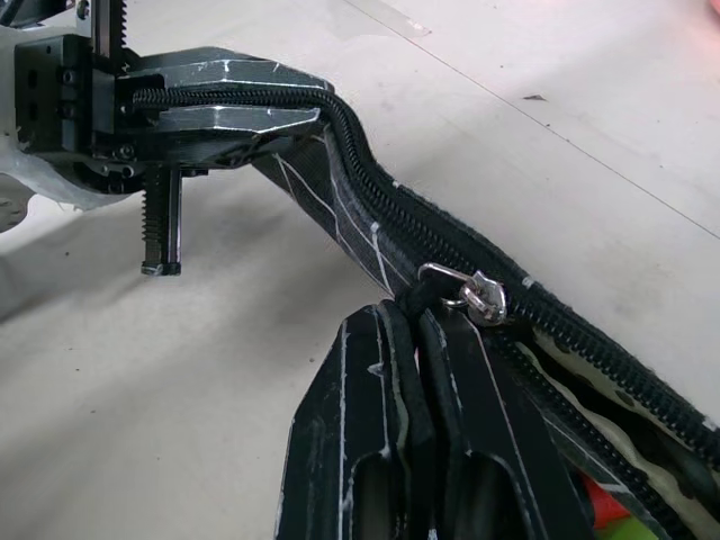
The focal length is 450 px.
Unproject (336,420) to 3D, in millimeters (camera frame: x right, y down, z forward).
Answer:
(-3, 21, 61)

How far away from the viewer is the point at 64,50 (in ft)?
0.411

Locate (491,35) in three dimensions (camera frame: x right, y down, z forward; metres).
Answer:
(0.100, -0.173, 0.324)

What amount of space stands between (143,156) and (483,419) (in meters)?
0.130

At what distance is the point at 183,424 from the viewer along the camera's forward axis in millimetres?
206

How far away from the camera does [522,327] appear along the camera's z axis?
8.7cm

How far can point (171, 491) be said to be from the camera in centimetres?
19.0

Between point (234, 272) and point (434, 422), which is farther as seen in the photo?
point (234, 272)

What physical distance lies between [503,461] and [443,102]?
0.907 ft

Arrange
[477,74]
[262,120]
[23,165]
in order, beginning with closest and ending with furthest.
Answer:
[262,120]
[23,165]
[477,74]

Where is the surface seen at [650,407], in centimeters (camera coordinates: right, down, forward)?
(5.2, 2.4, 7.8)

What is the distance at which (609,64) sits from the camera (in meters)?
0.287

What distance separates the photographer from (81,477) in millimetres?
200

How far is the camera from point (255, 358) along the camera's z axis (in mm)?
218

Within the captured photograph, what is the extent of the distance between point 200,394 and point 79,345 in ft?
0.273

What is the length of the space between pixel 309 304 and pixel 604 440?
0.162m

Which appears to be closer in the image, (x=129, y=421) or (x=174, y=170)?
(x=174, y=170)

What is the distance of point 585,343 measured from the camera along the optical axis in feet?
0.271

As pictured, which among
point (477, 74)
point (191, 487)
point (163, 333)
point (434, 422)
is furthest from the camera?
point (477, 74)

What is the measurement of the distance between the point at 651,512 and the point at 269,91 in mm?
125

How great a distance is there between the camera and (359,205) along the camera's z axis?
0.106 m

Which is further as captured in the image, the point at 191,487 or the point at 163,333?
the point at 163,333

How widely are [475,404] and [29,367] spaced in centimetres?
26.3
